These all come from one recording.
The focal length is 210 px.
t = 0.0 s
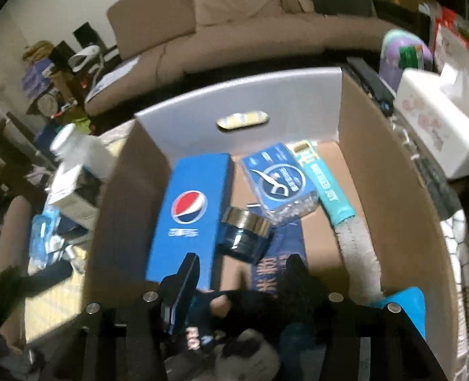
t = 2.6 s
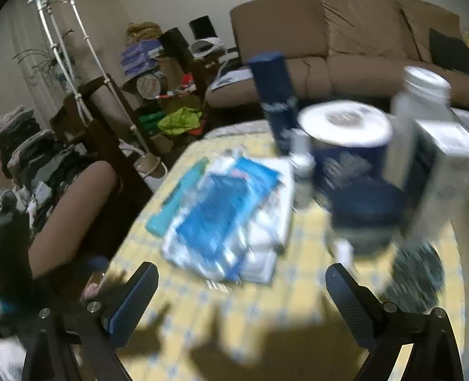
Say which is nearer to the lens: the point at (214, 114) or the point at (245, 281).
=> point at (245, 281)
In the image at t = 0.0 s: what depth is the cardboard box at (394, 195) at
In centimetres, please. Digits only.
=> 12.9
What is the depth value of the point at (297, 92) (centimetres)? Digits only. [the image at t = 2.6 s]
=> 76.8
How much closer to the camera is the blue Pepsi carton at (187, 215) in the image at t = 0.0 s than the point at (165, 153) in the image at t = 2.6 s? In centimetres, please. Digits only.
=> 122.6
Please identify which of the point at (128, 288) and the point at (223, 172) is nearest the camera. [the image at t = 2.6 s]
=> point at (128, 288)
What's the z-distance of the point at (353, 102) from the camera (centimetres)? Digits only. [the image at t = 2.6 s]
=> 20.4
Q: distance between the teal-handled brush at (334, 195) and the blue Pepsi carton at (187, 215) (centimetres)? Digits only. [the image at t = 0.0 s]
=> 15.8
